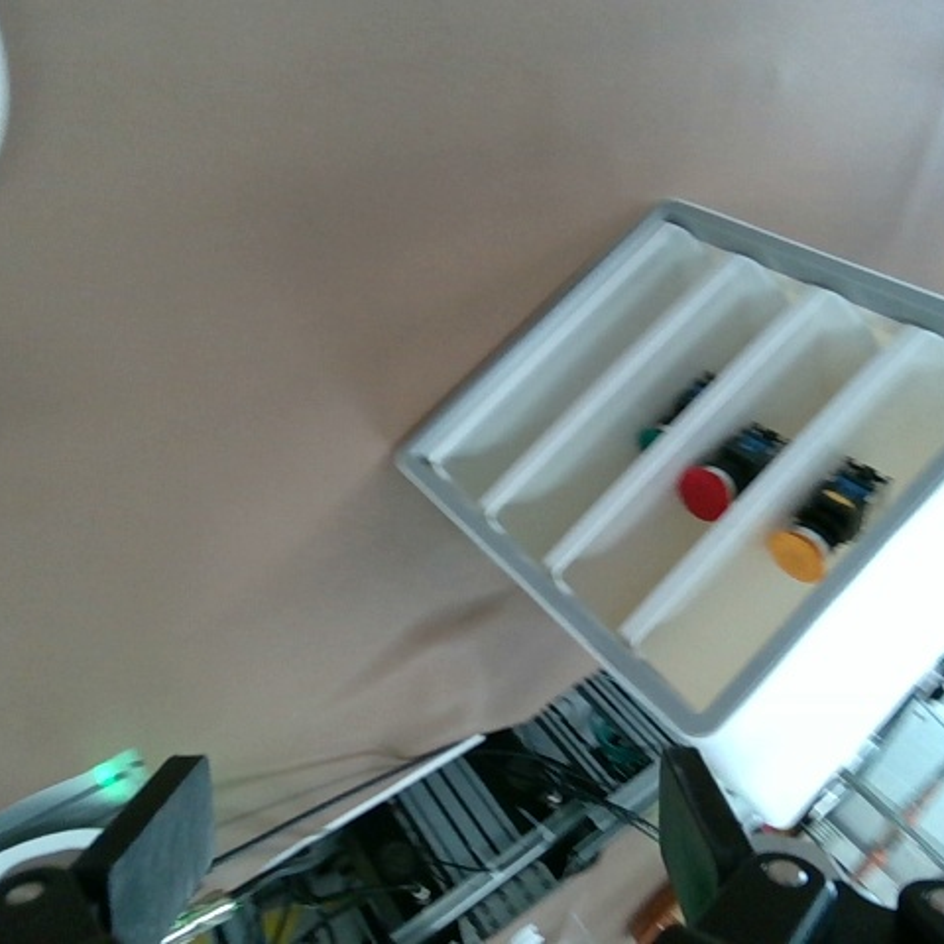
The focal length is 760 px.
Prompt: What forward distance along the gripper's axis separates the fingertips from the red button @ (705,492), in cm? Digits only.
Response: 32

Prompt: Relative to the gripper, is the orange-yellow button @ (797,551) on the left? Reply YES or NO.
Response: NO

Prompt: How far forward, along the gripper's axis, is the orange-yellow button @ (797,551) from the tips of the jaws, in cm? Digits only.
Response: 29

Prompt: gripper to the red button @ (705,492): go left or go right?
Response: right

